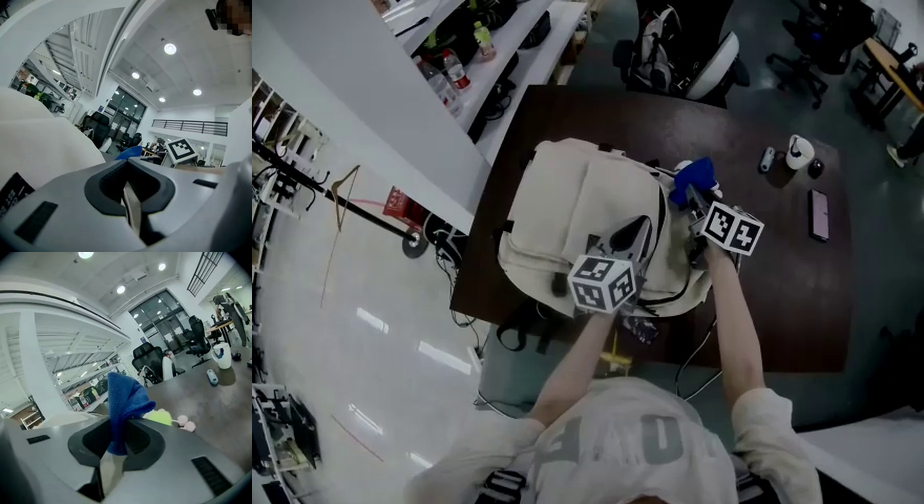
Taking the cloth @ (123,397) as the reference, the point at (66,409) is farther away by 0.44 m.
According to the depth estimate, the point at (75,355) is 1.05 m from the camera.
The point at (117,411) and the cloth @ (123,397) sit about 0.02 m from each other.
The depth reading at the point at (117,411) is 0.09 m.
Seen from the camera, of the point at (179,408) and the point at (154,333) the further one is the point at (154,333).
